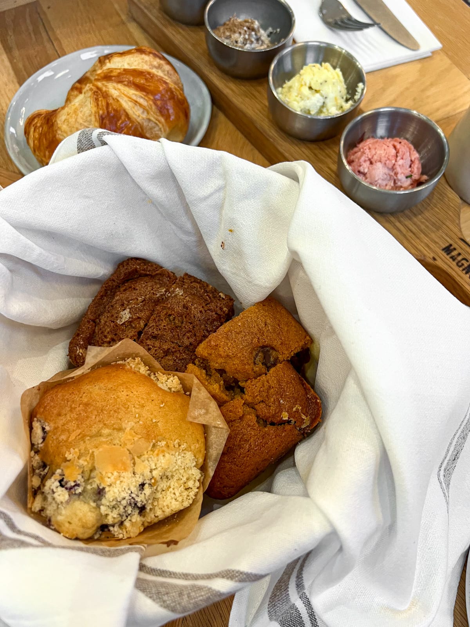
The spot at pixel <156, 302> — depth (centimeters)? 39.3 centimeters
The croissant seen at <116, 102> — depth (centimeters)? 47.9 centimeters
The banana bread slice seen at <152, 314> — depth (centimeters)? 38.8 centimeters
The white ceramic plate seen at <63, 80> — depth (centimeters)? 54.5 centimeters
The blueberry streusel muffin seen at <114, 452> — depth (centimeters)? 32.3 centimeters
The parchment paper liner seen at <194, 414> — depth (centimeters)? 34.4 centimeters
